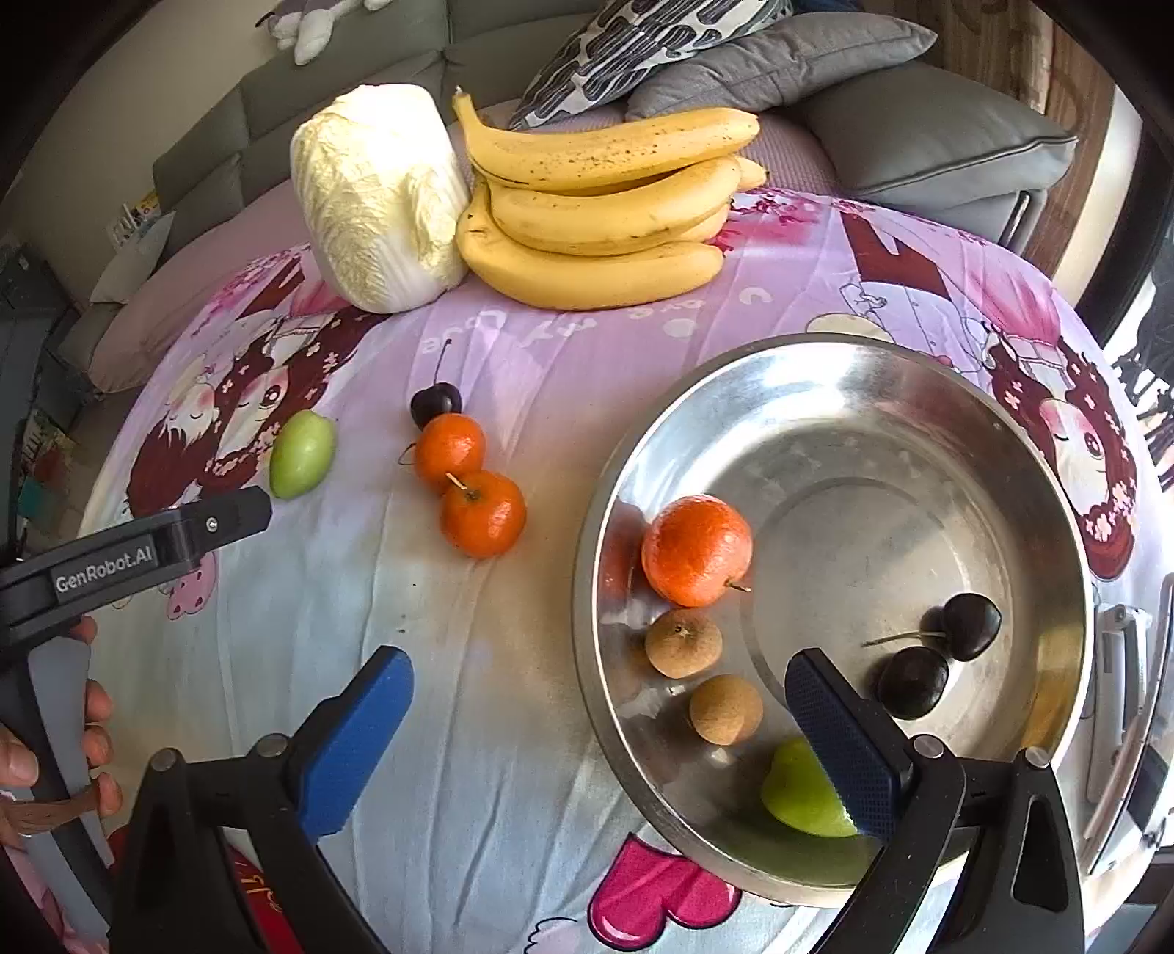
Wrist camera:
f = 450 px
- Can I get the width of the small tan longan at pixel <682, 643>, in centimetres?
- Probably around 2.5 cm.
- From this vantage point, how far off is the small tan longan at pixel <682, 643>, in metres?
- Roughly 0.146 m.
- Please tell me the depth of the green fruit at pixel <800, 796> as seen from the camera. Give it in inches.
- About 4.4 in from the camera.
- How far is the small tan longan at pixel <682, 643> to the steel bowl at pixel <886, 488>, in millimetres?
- About 124 mm.
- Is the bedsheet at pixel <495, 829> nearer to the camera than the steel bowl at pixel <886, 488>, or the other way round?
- The bedsheet is closest.
